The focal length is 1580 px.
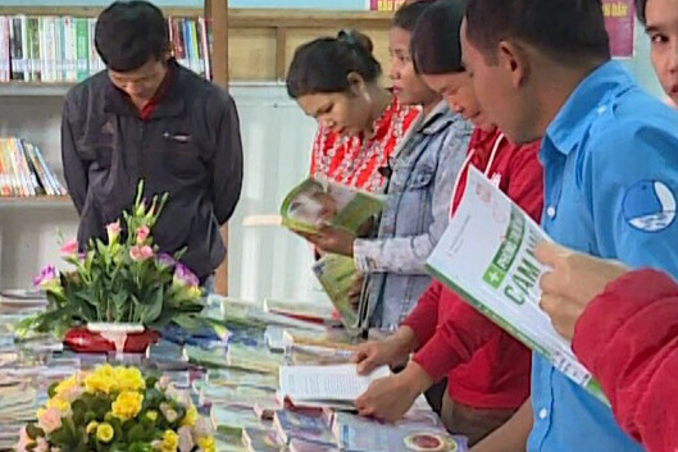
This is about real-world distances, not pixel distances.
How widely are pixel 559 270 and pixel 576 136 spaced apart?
812mm

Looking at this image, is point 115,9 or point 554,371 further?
point 115,9

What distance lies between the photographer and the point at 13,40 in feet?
21.1

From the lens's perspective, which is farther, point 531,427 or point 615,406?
point 531,427

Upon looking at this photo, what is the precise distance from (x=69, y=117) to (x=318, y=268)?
110 centimetres

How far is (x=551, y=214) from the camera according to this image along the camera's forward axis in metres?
2.22

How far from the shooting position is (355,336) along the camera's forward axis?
4.13m

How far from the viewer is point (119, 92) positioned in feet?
16.6

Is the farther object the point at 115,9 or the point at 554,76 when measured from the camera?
the point at 115,9

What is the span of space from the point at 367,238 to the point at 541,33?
6.21ft

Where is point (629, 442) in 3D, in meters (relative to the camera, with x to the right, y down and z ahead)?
(0.39, 0.29, 2.10)

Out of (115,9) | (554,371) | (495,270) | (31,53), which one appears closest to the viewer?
(495,270)

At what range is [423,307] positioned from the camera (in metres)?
3.37

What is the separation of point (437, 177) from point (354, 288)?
0.56m

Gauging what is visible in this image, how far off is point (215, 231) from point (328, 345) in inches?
58.4

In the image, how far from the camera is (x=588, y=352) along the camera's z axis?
126 centimetres

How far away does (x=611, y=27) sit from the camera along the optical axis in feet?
22.4

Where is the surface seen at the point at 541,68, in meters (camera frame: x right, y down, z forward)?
(0.28, -0.22, 2.22)

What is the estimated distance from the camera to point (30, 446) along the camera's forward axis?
2.38 meters

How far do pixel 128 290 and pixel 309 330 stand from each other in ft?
1.96

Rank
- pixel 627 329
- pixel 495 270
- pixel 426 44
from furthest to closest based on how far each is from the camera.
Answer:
pixel 426 44
pixel 495 270
pixel 627 329

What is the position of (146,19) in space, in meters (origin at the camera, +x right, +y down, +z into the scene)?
(-0.56, -0.61, 4.77)

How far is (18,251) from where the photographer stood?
22.8 feet
